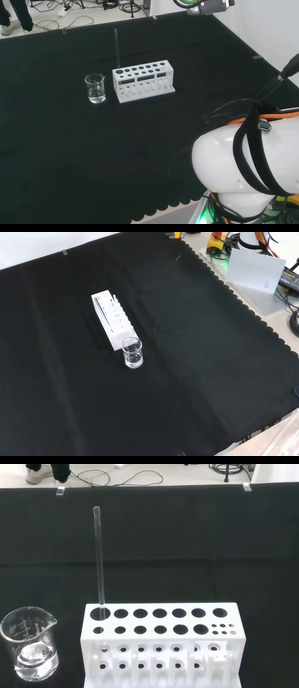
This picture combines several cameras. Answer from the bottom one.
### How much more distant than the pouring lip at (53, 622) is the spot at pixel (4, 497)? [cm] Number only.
46.3

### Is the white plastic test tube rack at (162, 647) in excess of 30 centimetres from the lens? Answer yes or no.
yes

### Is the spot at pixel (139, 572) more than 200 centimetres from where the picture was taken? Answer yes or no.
no

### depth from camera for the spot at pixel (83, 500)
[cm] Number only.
100.4

